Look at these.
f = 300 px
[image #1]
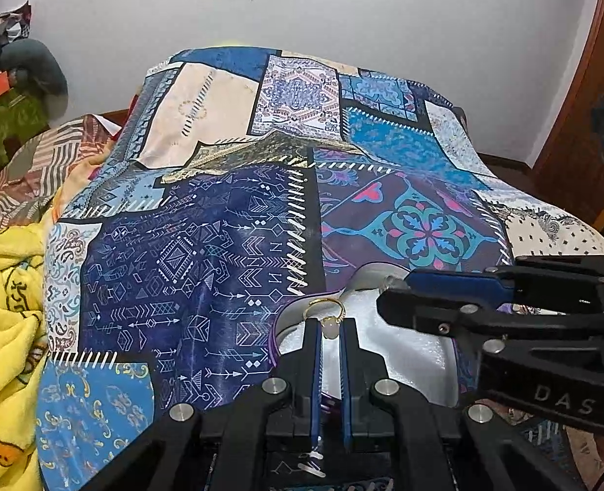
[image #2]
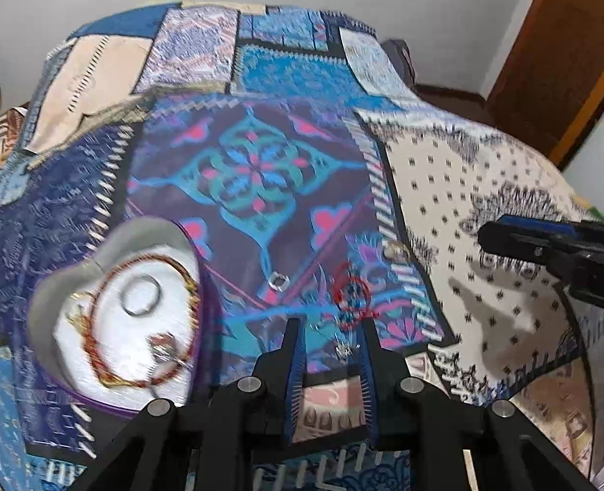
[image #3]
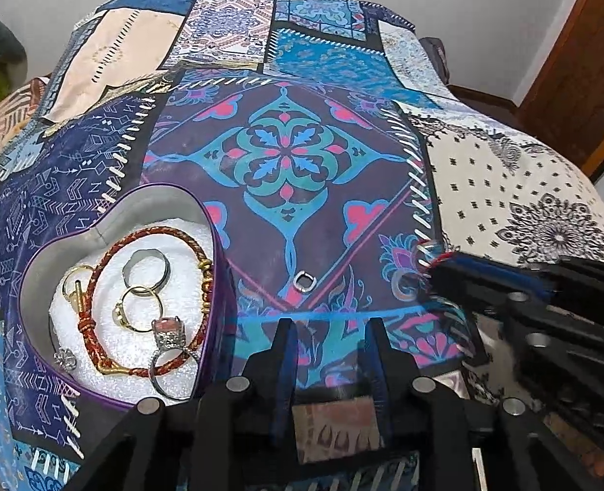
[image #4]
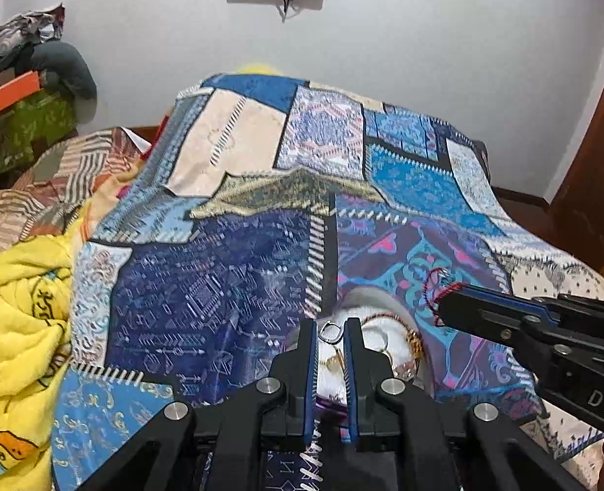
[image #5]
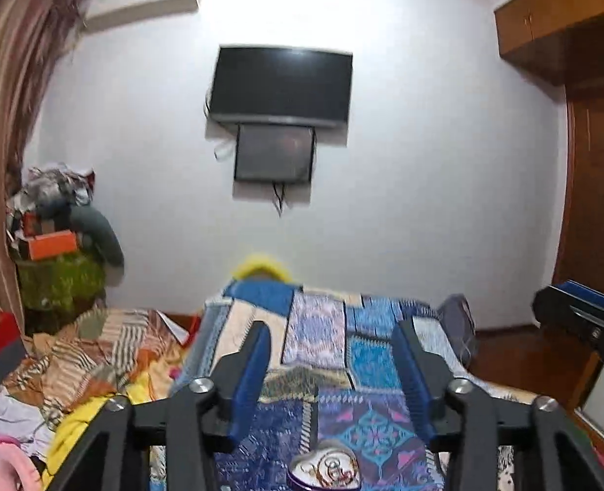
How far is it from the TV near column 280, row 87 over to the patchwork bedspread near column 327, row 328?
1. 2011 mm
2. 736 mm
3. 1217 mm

3. 1217 mm

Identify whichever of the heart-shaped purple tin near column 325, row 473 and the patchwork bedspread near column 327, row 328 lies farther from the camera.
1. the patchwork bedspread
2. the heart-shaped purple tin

1. the patchwork bedspread

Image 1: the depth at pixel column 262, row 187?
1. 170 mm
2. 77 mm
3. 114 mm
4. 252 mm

4. 252 mm

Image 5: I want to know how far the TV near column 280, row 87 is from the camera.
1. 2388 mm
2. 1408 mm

2. 1408 mm

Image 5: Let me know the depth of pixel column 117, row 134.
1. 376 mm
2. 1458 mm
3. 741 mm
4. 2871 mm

2. 1458 mm

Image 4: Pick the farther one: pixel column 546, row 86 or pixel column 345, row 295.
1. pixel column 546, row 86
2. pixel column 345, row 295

1. pixel column 546, row 86

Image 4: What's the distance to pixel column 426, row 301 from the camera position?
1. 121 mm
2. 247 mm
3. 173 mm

2. 247 mm

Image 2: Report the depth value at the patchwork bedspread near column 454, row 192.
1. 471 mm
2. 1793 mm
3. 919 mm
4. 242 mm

4. 242 mm

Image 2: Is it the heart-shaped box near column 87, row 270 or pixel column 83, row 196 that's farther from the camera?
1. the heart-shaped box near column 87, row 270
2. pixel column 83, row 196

2. pixel column 83, row 196

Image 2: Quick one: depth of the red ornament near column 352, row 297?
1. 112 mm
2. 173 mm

2. 173 mm

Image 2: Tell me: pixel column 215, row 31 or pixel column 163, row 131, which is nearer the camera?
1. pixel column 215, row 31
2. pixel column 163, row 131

2. pixel column 163, row 131

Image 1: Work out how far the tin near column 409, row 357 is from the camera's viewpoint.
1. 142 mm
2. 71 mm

1. 142 mm

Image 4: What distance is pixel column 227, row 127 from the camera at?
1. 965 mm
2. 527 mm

2. 527 mm

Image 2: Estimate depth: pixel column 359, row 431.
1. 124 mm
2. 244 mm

1. 124 mm

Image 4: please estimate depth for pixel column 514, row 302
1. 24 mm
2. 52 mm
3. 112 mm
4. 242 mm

3. 112 mm

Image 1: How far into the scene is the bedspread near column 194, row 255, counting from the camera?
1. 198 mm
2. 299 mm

1. 198 mm

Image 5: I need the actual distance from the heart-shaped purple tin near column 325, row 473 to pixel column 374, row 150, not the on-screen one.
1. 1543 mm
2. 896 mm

1. 1543 mm

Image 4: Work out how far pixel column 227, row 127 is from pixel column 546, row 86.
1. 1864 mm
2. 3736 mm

1. 1864 mm

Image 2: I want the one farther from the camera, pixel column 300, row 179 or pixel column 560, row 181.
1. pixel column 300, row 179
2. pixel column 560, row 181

2. pixel column 560, row 181

